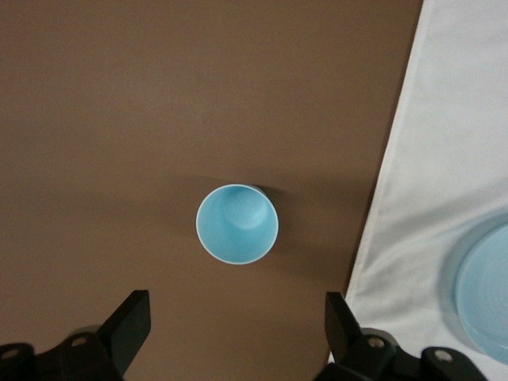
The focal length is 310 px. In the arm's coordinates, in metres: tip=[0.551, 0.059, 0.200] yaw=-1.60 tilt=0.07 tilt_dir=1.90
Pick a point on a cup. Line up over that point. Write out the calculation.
Cup: at (236, 221)
Spot straight below the gripper: (258, 230)
Offset right in the picture ~ -0.026 m
Offset up in the picture ~ 0.007 m
Picture right, in the arm's axes = (cos(yaw), sin(yaw)) = (cos(-1.60), sin(-1.60)) = (-0.029, -1.000)
Picture up, in the arm's axes = (-sin(yaw), cos(yaw)) = (1.000, -0.029)
Move = offset right * picture right + offset up * picture up = -0.026 * (-0.029, -1.000) + 0.007 * (1.000, -0.029) = (0.008, 0.026) m
Target = tip + move = (0.551, 0.059) + (0.008, 0.026) = (0.559, 0.085) m
Length of the move = sqrt(0.008**2 + 0.026**2) = 0.027 m
Lined up before moving (within 0.02 m)? 0.027 >= 0.02, so no
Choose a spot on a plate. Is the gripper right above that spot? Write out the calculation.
Plate: at (482, 277)
Spot straight below the gripper: (258, 230)
Offset right in the picture ~ 0.258 m
Offset up in the picture ~ -0.061 m
Picture right, in the arm's axes = (cos(yaw), sin(yaw)) = (cos(-1.60), sin(-1.60)) = (-0.029, -1.000)
Picture up, in the arm's axes = (-sin(yaw), cos(yaw)) = (1.000, -0.029)
Move = offset right * picture right + offset up * picture up = 0.258 * (-0.029, -1.000) + (-0.061) * (1.000, -0.029) = (-0.068, -0.256) m
Target = tip + move = (0.551, 0.059) + (-0.068, -0.256) = (0.483, -0.197) m
Length of the move = sqrt((-0.068)**2 + (-0.256)**2) = 0.265 m
Lined up (within 0.02 m)? 0.265 >= 0.02, so no
